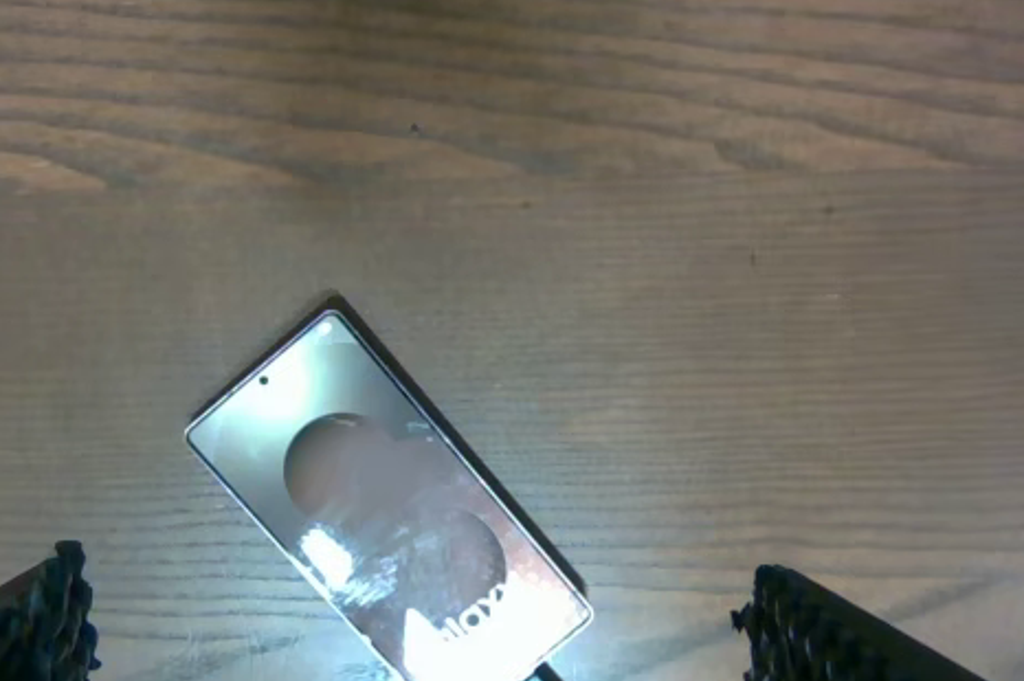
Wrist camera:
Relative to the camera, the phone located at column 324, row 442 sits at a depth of 10.7 inches.
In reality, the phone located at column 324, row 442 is 3.2 inches wide.
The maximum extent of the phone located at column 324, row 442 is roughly 6.4 inches.
